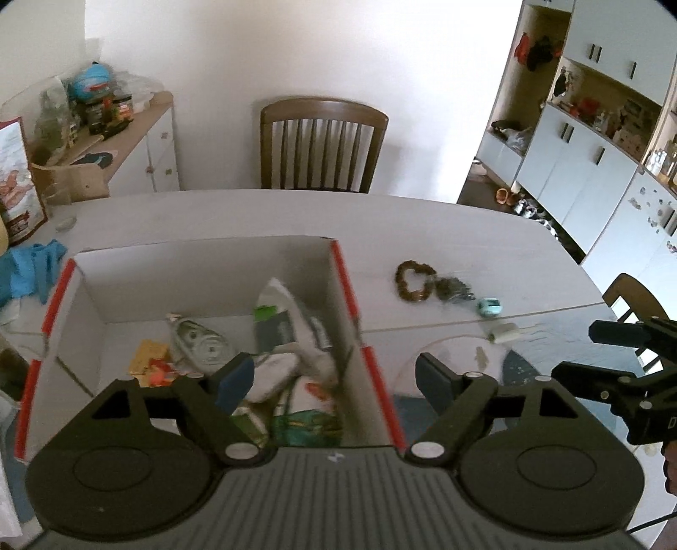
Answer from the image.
Can you tell how far the white cardboard box at <203, 254> is from the camera? Report lengths in mm.
Answer: 282 millimeters
From the camera, how far is the grey-white pouch at <281, 321>? Report lengths in mm.
Answer: 305 millimeters
From the small white roll at <505, 331>, how far is the cluttered sideboard at <139, 135>? Report lengths in mm.
Answer: 908 millimeters
